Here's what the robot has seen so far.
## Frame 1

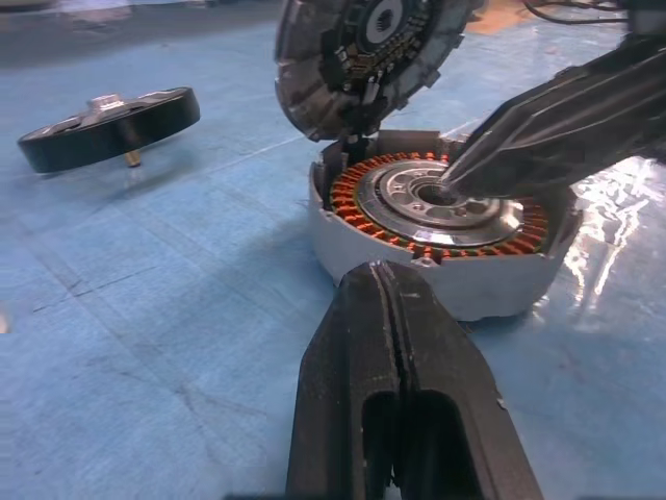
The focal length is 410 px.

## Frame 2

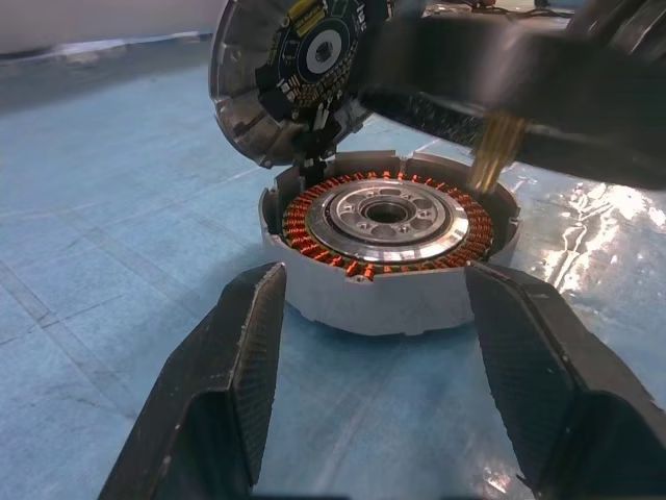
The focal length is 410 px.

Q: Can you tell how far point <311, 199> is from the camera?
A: around 167 mm
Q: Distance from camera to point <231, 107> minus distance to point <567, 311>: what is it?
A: around 61 mm
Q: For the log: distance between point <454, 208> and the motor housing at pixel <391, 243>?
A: around 35 mm
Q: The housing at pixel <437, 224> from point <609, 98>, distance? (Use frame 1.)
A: around 58 mm
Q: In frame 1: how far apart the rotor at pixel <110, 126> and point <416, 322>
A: around 162 mm
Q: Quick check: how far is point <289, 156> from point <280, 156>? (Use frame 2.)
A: around 5 mm
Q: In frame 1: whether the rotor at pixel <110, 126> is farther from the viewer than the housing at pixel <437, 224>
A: yes
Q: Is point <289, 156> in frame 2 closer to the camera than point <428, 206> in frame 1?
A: no
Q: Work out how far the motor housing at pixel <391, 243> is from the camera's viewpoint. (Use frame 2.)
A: around 139 mm
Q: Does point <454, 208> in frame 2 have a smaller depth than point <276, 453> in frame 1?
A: no
